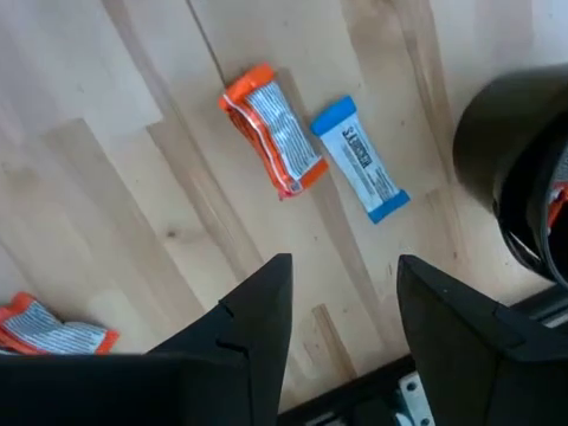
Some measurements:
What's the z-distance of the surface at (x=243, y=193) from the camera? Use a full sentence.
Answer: Along the camera's viewing axis, the surface at (x=243, y=193) is 278 millimeters out.
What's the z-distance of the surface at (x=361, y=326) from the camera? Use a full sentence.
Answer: Along the camera's viewing axis, the surface at (x=361, y=326) is 337 millimeters out.
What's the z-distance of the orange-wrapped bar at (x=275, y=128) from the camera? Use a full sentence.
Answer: Along the camera's viewing axis, the orange-wrapped bar at (x=275, y=128) is 248 millimeters out.
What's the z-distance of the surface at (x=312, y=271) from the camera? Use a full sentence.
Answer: Along the camera's viewing axis, the surface at (x=312, y=271) is 309 millimeters out.
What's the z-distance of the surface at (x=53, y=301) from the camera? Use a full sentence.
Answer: Along the camera's viewing axis, the surface at (x=53, y=301) is 290 millimeters out.
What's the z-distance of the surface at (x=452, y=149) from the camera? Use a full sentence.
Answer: Along the camera's viewing axis, the surface at (x=452, y=149) is 285 millimeters out.
